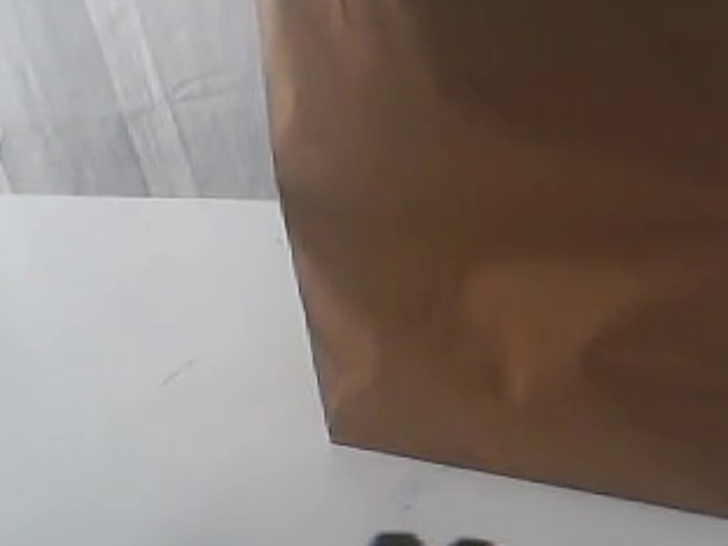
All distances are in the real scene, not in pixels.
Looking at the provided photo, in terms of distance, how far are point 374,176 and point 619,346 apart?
4.90 inches

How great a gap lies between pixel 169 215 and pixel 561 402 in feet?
1.911

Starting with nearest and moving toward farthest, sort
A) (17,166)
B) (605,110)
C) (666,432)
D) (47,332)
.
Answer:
(605,110) < (666,432) < (47,332) < (17,166)

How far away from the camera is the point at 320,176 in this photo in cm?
50.4

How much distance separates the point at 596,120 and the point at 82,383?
0.406 metres

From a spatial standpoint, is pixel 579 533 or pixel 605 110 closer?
pixel 605 110

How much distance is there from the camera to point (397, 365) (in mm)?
525

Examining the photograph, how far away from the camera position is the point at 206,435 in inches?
24.31

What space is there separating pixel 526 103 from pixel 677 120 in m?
0.058

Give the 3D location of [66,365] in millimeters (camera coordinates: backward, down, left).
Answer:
(-743, 59, 188)

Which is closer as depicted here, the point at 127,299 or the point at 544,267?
the point at 544,267

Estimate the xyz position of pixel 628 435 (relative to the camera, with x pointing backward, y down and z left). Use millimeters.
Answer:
(-468, 67, -110)

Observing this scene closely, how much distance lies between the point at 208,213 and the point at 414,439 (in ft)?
1.592

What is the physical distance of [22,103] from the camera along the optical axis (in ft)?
4.188

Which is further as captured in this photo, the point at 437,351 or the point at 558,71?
the point at 437,351

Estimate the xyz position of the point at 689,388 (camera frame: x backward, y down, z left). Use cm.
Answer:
(-45.1, 4.6, -13.0)

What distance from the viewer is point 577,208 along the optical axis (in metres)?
0.441

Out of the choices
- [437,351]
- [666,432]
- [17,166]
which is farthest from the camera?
[17,166]

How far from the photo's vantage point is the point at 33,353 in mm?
775

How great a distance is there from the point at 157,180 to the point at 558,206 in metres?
0.817

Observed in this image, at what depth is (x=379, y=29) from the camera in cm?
45.3

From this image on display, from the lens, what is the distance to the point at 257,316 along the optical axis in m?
0.753

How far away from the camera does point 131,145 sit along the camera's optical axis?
47.45 inches
